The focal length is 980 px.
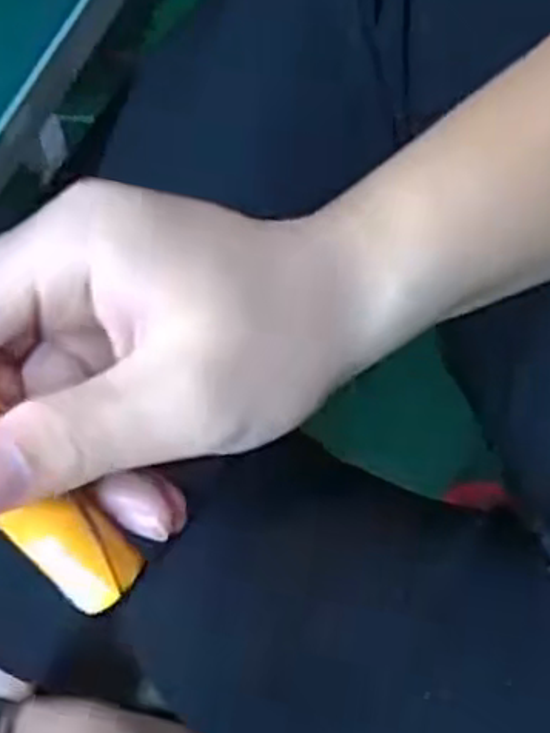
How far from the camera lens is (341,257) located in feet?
0.91

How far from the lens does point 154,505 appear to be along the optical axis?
0.873 ft

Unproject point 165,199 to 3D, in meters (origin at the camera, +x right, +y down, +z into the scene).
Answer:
(-0.030, -0.046, 0.269)

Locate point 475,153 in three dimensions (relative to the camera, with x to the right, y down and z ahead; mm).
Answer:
(63, -67, 308)

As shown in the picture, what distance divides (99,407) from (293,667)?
0.29 m

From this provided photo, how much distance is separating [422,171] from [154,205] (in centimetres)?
8.9

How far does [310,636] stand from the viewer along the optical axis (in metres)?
0.49

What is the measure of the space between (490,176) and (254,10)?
268mm

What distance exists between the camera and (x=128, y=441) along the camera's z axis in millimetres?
242

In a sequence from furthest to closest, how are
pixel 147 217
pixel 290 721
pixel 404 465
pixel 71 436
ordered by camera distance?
1. pixel 404 465
2. pixel 290 721
3. pixel 147 217
4. pixel 71 436

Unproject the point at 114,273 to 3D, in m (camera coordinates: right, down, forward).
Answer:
(-0.040, -0.024, 0.245)

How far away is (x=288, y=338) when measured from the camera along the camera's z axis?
0.26 meters

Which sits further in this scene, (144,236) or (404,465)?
(404,465)

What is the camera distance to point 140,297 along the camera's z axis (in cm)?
24.8

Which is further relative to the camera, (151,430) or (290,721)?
(290,721)

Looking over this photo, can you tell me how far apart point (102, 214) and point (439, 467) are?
1.144 feet

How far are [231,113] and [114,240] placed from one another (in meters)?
0.35

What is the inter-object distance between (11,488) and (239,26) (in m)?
0.38

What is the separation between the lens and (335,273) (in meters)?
0.27

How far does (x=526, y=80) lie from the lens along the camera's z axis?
1.087 ft

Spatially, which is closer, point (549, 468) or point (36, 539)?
point (36, 539)

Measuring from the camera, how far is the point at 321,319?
27.0cm

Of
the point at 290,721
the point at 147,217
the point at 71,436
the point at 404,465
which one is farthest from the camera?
the point at 404,465
